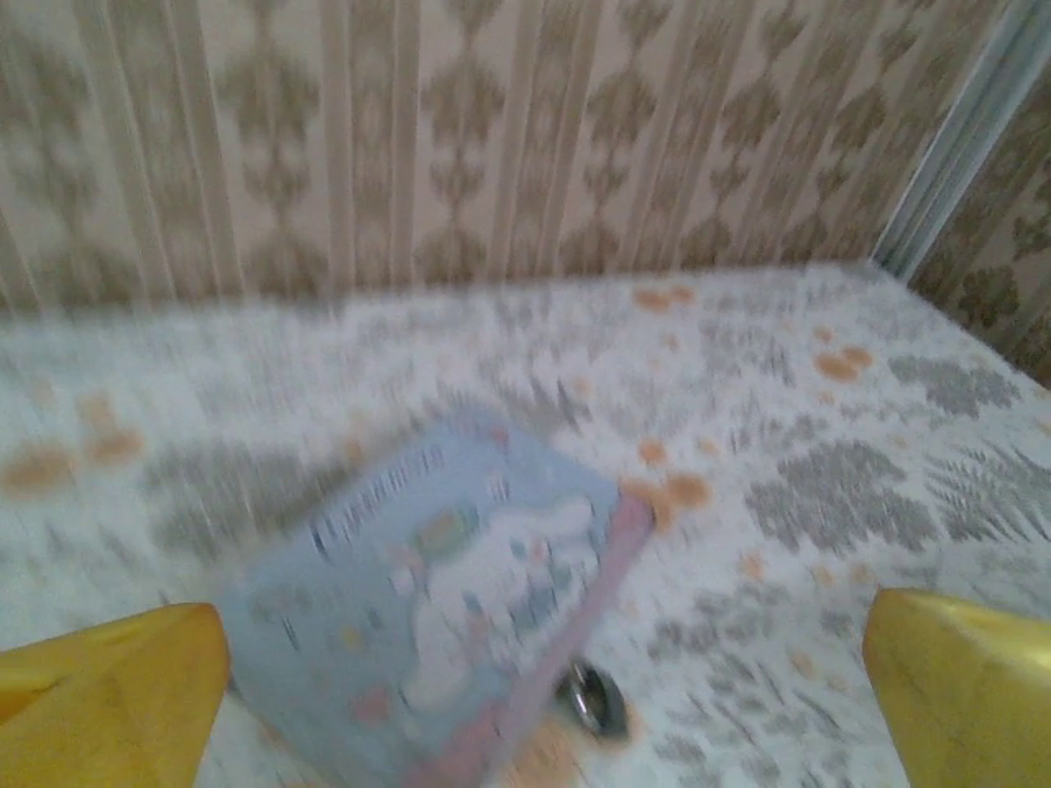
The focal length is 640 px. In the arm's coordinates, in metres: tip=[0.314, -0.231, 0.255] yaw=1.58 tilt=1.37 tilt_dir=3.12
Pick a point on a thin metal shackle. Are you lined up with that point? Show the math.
Thin metal shackle: pixel (592, 698)
Going straight down, the gripper lands: below the image
Gap right in the image ≈ 0.057 m
Gap up in the image ≈ 0.096 m
Image right, in the arm's axes = (cos(yaw), sin(yaw)) = (cos(1.58), sin(1.58)) = (-0.009, 1.000)
Image up, in the arm's axes = (-sin(yaw), cos(yaw)) = (-1.000, -0.009)
Move = gap right · image right + gap up · image up = 0.057 · (-0.009, 1.000) + 0.096 · (-1.000, -0.009) = (-0.097, 0.056) m
Goal = tip + move = (0.314, -0.231) + (-0.097, 0.056) = (0.217, -0.175) m
Length of the move = √((-0.097)² + 0.056²) = 0.112 m
Lined up (within 0.02 m)? 0.112 ≥ 0.02, so no
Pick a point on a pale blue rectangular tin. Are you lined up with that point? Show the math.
Pale blue rectangular tin: pixel (444, 608)
Going straight down, the gripper lands: below the image
Gap right in the image ≈ -0.016 m
Gap up in the image ≈ 0.104 m
Image right, in the arm's axes = (cos(yaw), sin(yaw)) = (cos(1.58), sin(1.58)) = (-0.009, 1.000)
Image up, in the arm's axes = (-sin(yaw), cos(yaw)) = (-1.000, -0.009)
Move = gap right · image right + gap up · image up = -0.016 · (-0.009, 1.000) + 0.104 · (-1.000, -0.009) = (-0.104, -0.017) m
Goal = tip + move = (0.314, -0.231) + (-0.104, -0.017) = (0.210, -0.248) m
Length of the move = √((-0.104)² + (-0.017)²) = 0.105 m
Lined up (within 0.02 m)? 0.105 ≥ 0.02, so no
